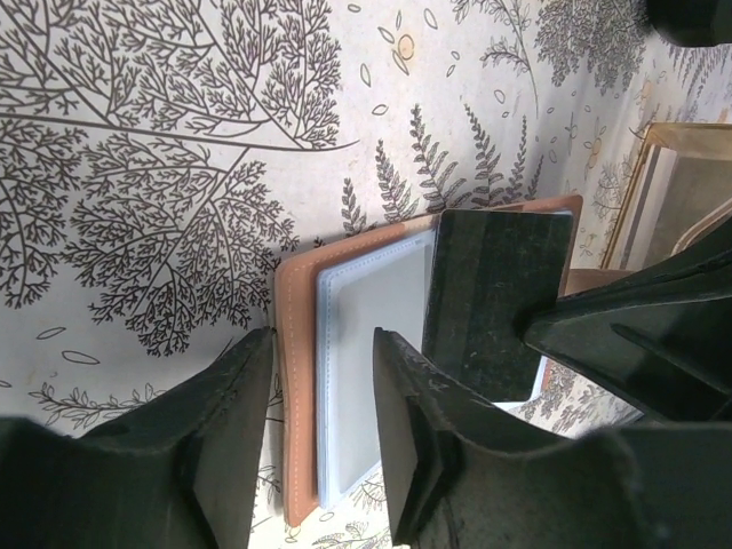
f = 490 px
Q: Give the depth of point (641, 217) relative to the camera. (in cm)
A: Looks like 34.4cm.
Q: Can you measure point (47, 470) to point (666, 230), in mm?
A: roughly 420mm
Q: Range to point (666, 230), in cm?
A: 37.5cm from the camera.
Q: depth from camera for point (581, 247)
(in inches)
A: 11.9in, roughly.
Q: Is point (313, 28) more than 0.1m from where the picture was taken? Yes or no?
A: Yes.
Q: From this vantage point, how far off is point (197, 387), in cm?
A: I'd estimate 9.3cm.
